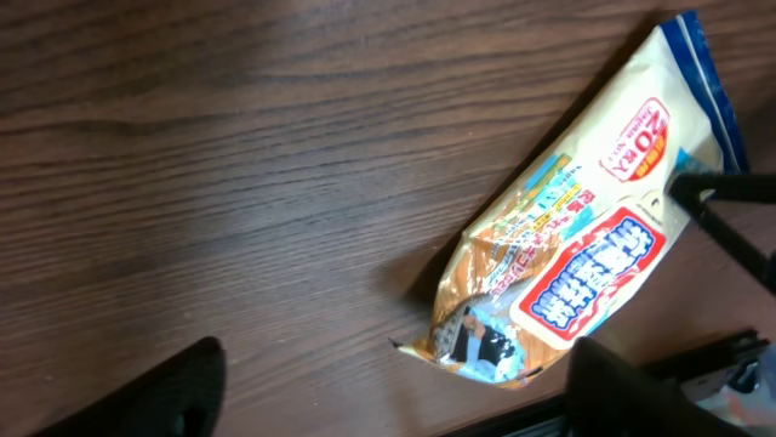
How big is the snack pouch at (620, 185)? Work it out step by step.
True size ≈ 20.9 cm
Opposite edges: (448, 370), (719, 81)
Apparent size = √((719 - 448)² + (370 - 81)²) = 396 px
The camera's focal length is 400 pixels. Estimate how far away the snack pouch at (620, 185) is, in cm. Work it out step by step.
Distance from the camera = focal length · true size / apparent size = 400 · 20.9 / 396 = 21.1 cm
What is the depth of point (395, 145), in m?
0.187
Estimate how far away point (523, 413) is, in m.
0.401
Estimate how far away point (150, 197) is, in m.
0.171
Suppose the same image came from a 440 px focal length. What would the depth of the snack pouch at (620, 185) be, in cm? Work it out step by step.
Distance from the camera = focal length · true size / apparent size = 440 · 20.9 / 396 = 23.2 cm
